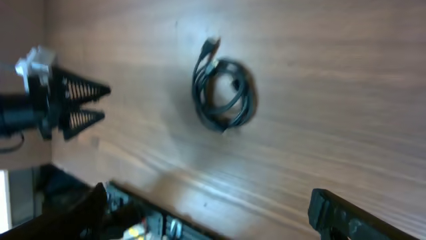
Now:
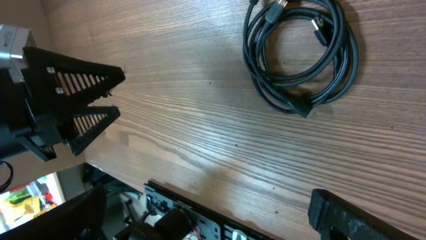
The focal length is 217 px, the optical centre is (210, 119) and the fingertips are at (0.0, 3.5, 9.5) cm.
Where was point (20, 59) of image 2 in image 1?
[44, 70]
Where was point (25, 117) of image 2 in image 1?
[43, 105]
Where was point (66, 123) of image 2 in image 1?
[65, 116]
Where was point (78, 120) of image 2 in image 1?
[73, 115]
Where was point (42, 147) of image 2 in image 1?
[46, 129]
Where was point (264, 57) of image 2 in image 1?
[203, 94]
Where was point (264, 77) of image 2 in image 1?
[202, 106]
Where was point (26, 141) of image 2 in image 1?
[39, 121]
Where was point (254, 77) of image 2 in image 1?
[196, 104]
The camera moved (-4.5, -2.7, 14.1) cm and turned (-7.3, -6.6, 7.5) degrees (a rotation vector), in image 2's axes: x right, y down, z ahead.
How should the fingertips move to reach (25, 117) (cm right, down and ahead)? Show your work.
Same point in image 1: (43, 105)
Lens distortion: small
With the camera's turn undone = (43, 105) rotated by (7.3, 6.6, -7.5) degrees = (76, 98)
Disparity in x = 76 - 25 = 51 px
Pixels from centre = 76 - 210 = -134 px
Depth = (focal length * move right - pixels from centre * move ahead) / disparity = (217 * (-4.5) - (-134) * 14.1) / 51 = (-976.5 - (-1889.4)) / 51 = 912.9 / 51 = 17.9 cm
Right of the camera ≈ -15.5 cm
Down from the camera ≈ -0.2 cm
Offset = (right, down, depth) - fingertips = (-15.5, -0.2, 17.9) - (0.0, 3.5, 9.5) = (-15.5, -3.7, 8.4) cm
Would closing now pinch that exact spot? no
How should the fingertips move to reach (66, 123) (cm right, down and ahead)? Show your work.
Same point in image 1: (65, 116)
Lens distortion: small, but the parallax is too slight for a reliable depth
Estimated depth ≈ 25.8 cm
Right of the camera ≈ -17.4 cm
Down from the camera ≈ 0.4 cm
Offset = (right, down, depth) - fingertips = (-17.4, 0.4, 25.8) - (0.0, 3.5, 9.5) = (-17.4, -3.1, 16.3) cm
Would closing now pinch that exact spot? no
